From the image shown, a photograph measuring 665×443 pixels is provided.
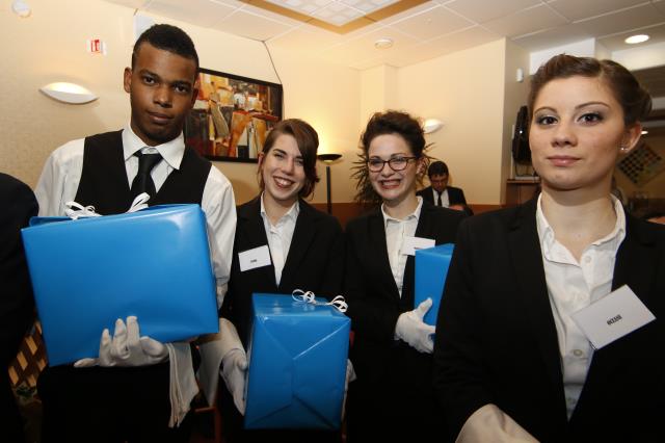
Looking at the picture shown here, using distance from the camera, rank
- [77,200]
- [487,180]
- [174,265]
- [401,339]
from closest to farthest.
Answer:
[174,265]
[77,200]
[401,339]
[487,180]

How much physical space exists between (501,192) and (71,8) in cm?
486

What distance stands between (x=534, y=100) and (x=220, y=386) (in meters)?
1.37

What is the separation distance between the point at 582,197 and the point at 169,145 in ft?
3.82

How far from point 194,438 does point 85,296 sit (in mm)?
2004

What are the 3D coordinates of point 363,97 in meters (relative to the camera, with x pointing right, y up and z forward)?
(0.46, 1.87, 6.02)

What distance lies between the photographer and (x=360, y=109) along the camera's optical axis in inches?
238

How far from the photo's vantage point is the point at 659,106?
7086 mm

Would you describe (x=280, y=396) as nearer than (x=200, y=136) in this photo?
Yes

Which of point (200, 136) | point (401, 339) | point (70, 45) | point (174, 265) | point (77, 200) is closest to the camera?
point (174, 265)

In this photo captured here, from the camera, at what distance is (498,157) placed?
4875mm

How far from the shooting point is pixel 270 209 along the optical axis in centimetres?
165

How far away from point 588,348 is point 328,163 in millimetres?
4767

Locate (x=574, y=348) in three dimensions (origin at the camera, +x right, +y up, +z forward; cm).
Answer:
(55, -29, 91)

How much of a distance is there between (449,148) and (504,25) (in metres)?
1.56

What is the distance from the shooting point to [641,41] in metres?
4.86

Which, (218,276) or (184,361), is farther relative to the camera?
(218,276)

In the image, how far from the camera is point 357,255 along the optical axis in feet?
5.28

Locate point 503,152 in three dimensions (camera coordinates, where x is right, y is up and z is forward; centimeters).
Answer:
(209, 84, 488)

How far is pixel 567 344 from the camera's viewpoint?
36.2 inches

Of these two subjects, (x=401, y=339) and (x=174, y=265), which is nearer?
(x=174, y=265)

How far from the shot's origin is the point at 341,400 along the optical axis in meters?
1.15

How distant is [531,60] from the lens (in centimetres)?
523
